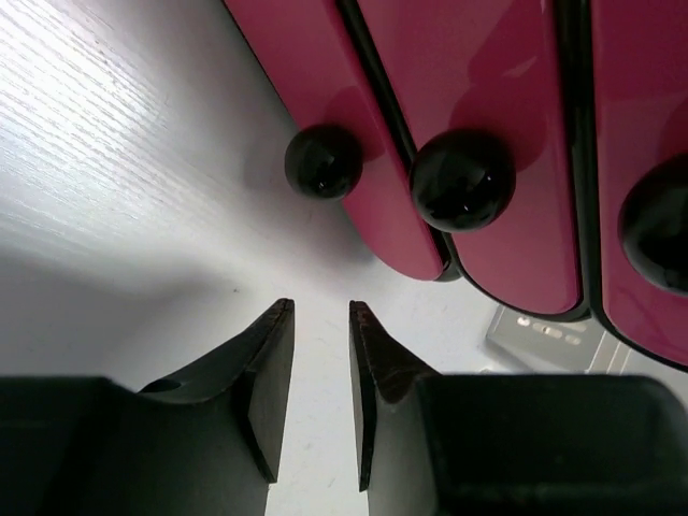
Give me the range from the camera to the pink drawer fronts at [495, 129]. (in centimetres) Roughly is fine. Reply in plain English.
Maybe 12 centimeters.

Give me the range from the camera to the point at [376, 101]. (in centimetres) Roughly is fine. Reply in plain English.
Maybe 14 centimeters.

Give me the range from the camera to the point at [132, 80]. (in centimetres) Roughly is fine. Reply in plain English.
Maybe 14 centimeters.

